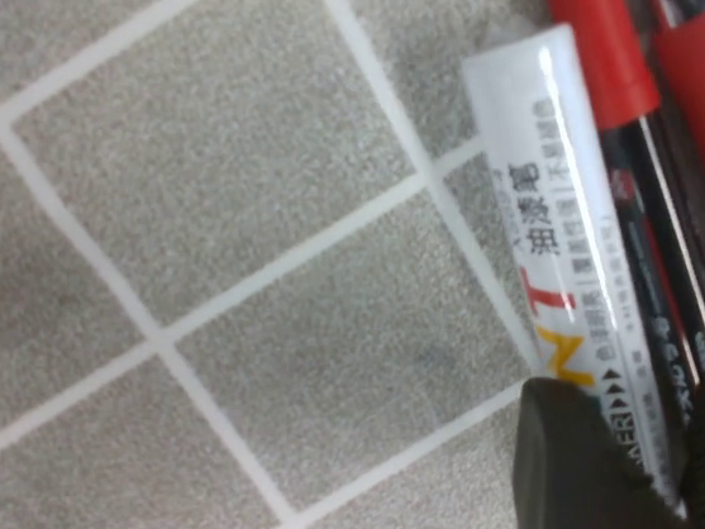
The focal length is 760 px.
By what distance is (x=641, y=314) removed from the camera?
0.360ft

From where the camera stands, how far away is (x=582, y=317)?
104 millimetres

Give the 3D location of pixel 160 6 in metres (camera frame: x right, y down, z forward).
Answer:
(-0.025, -0.033, 0.100)

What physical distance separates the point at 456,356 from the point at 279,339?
0.089 ft

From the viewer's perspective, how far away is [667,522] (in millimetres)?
74

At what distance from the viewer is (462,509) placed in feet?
0.401

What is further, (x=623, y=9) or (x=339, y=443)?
(x=339, y=443)

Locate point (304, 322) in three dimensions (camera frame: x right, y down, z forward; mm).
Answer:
(-7, 9, 114)

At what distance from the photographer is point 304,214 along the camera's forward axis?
109mm

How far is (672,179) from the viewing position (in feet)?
0.341

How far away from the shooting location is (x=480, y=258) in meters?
0.114

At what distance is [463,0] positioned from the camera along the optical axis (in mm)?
104

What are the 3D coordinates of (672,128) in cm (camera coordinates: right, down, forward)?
(4.5, -1.9, 10.9)

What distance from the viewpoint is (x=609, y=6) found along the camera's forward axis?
0.319 feet

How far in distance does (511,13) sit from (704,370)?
0.188 ft

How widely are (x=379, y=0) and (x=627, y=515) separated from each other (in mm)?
70

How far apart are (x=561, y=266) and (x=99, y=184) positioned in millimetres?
63

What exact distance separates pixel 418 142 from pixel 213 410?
5.0 centimetres

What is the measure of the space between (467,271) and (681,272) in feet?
0.095
